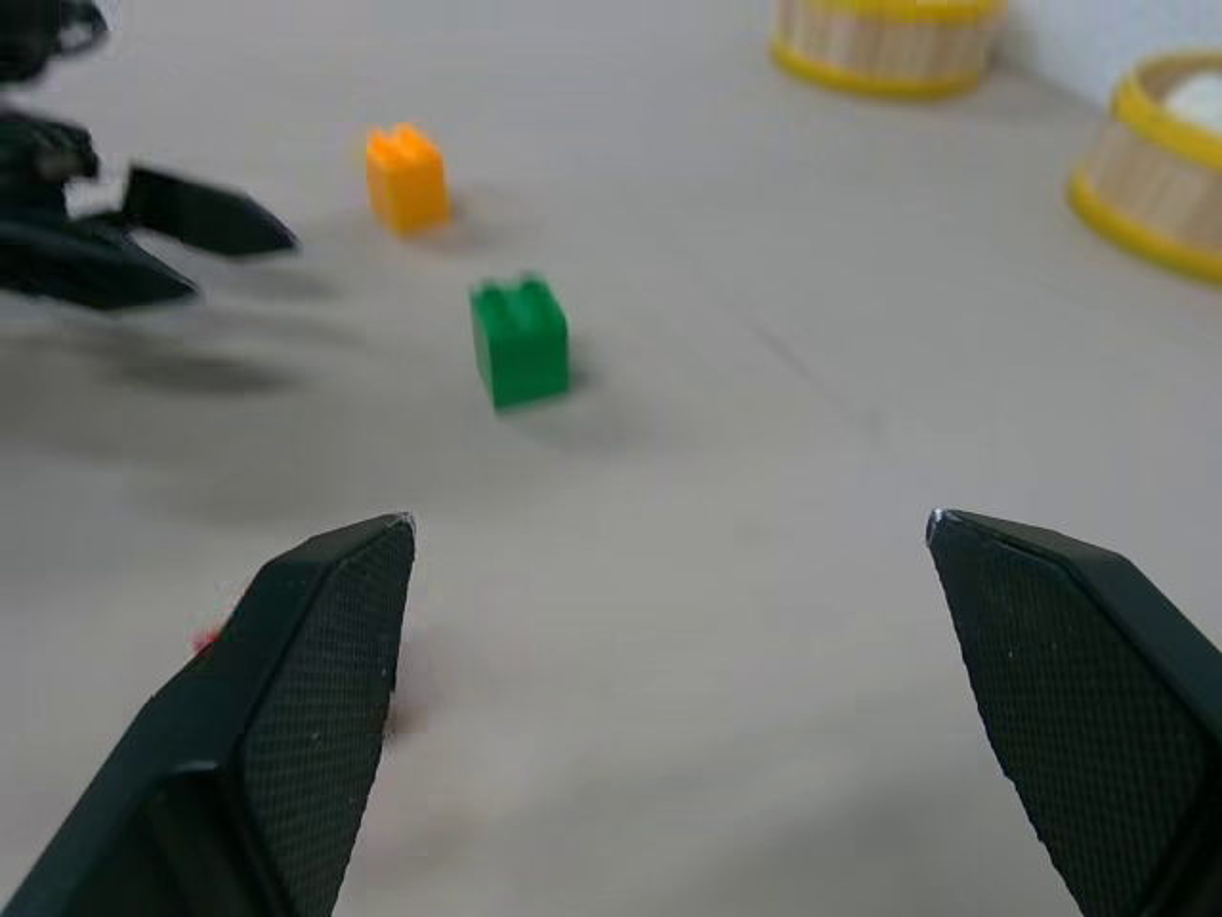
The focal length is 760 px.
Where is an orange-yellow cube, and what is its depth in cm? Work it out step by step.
Location: (409, 199)
Opposite edges: (399, 126), (413, 232)
Size in the image = √((413 − 399)² + (232 − 126)²) = 107 px
True size ≈ 5.0 cm
Distance from the camera = focal length × true size / size in the image = 760 × 5.0 / 107 = 35.5 cm
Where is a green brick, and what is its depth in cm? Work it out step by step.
Location: (520, 323)
Opposite edges: (511, 284), (532, 399)
Size in the image = √((532 − 511)² + (399 − 284)²) = 117 px
True size ≈ 4.3 cm
Distance from the camera = focal length × true size / size in the image = 760 × 4.3 / 117 = 27.9 cm
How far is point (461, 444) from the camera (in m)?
0.271
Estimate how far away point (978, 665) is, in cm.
8.9
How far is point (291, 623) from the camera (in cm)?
6.6
